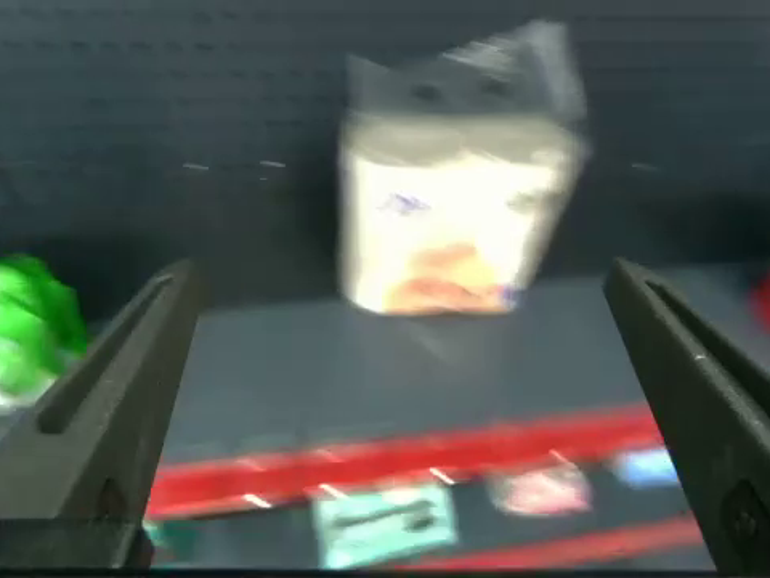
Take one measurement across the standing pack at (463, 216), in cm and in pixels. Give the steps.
Actual size ≈ 21.7 cm
Edges: (461, 46), (465, 311)
Apparent size = √((465 − 461)² + (311 − 46)²) = 265 px
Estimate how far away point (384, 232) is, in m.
0.40
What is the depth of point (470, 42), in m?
0.53
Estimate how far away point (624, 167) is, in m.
0.66
